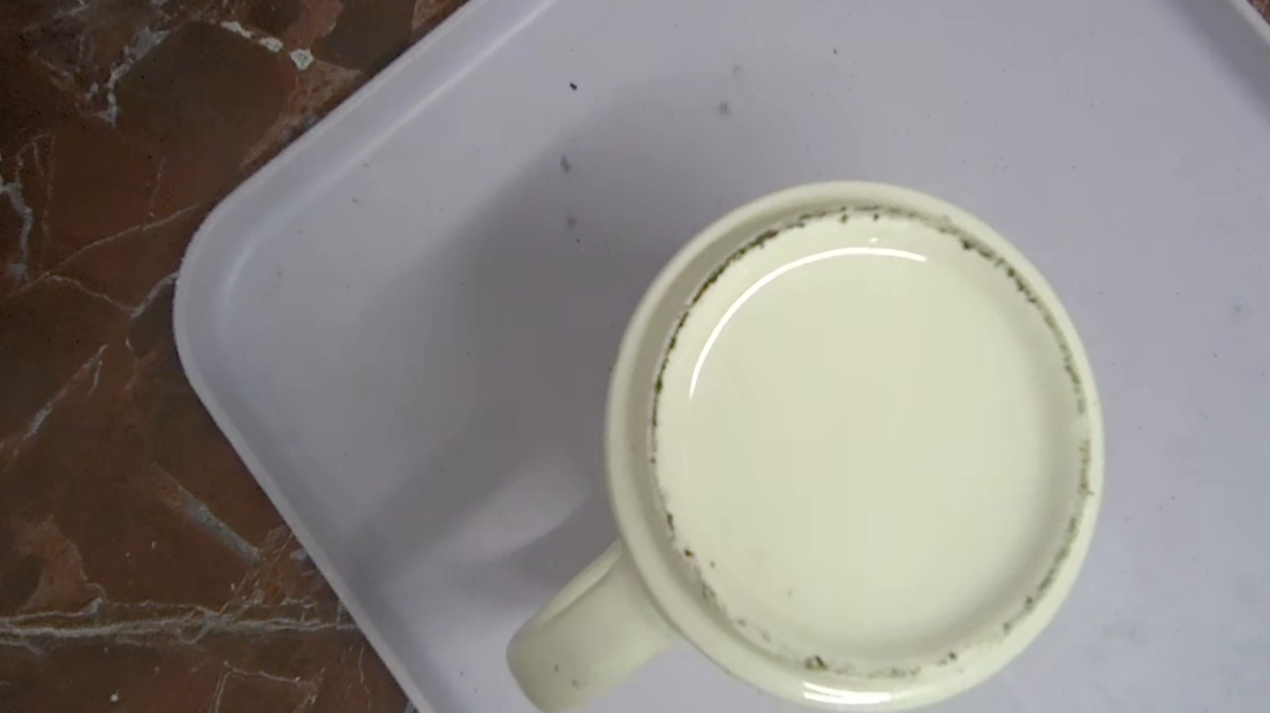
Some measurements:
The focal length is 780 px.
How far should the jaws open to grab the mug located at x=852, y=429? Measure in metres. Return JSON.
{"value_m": 0.077}
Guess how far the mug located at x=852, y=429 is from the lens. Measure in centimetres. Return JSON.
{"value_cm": 12.4}
